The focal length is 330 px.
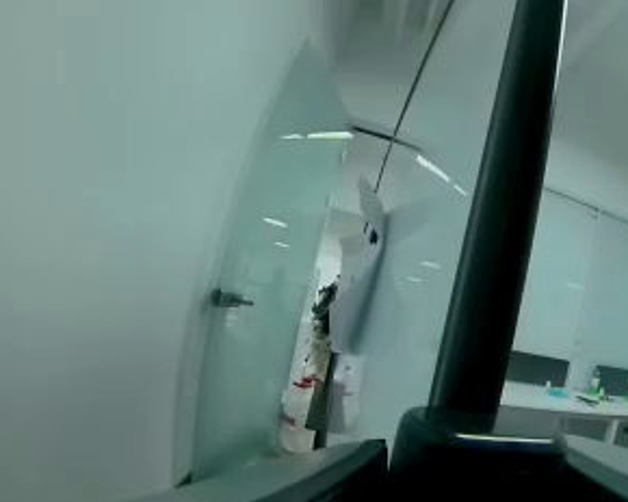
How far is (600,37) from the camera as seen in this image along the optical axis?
152.6 centimetres

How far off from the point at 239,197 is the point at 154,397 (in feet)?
2.79

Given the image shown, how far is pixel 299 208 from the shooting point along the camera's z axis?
199.0cm

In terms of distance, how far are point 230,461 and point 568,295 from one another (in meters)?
2.44

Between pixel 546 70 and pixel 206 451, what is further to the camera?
pixel 206 451

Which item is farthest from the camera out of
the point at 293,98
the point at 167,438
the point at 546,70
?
the point at 293,98

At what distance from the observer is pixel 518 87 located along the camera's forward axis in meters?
0.09

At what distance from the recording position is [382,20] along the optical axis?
2.29 meters

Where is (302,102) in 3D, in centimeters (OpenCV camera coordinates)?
(-9.5, -77.5, 174.1)

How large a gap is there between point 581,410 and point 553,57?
218.1cm

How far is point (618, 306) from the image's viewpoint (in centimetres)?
169.8

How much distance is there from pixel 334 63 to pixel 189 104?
1.50m

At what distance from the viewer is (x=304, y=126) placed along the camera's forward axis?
5.966 feet

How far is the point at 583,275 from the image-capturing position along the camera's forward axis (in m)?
1.81

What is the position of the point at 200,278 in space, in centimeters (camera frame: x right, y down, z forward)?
(-46.2, 10.3, 139.8)

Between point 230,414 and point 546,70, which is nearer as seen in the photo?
point 546,70

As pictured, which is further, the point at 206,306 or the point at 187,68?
the point at 206,306

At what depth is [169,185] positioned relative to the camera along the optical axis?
109.6 centimetres

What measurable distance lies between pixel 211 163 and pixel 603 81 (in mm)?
2869

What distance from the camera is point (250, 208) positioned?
158.7 centimetres

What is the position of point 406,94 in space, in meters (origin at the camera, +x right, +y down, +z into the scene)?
(0.578, -1.126, 2.175)

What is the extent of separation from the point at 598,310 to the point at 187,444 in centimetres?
271.5

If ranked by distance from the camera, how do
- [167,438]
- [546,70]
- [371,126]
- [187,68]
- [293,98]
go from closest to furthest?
1. [546,70]
2. [187,68]
3. [167,438]
4. [293,98]
5. [371,126]
